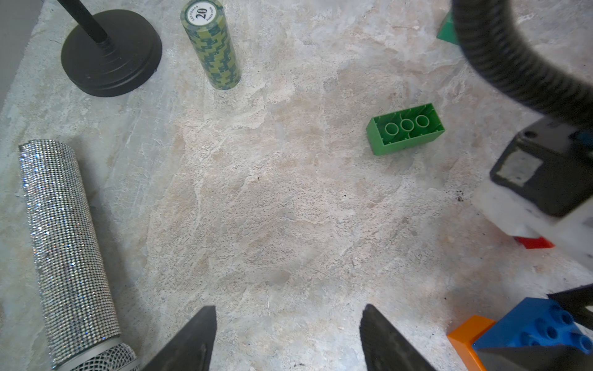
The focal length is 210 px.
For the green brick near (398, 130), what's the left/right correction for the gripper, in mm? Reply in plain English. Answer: Lining my fingers up with the green brick near (398, 130) takes a sideways move of 108 millimeters right.
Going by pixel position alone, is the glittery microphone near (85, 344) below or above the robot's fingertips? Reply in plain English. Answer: The glittery microphone near (85, 344) appears below the robot's fingertips in the image.
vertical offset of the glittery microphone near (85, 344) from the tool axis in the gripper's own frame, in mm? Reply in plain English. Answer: For the arm to point straight at the glittery microphone near (85, 344), its up/down shift in the gripper's own frame is 62 millimeters down.
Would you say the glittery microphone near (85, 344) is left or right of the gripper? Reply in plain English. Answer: Compared with the jaws, the glittery microphone near (85, 344) is off to the left.
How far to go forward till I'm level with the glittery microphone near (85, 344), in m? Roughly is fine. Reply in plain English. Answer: The gripper's remaining advance to be level with the glittery microphone near (85, 344) is 0.02 meters.
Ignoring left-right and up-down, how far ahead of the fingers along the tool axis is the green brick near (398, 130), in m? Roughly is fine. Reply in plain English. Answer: The axial distance from the jaws to the green brick near (398, 130) is 0.14 meters.
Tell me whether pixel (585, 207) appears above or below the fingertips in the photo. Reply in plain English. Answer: In the photo, pixel (585, 207) is above the fingertips.
